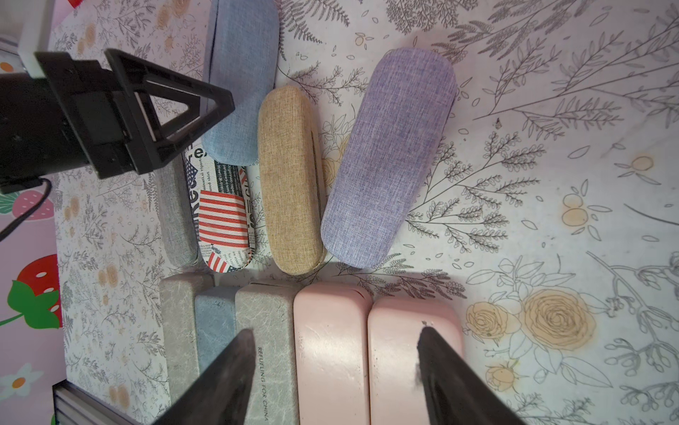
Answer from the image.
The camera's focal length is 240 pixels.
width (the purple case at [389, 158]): 0.06 meters
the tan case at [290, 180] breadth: 0.06 meters
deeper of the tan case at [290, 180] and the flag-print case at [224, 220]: the flag-print case
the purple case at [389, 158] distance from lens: 0.18 meters
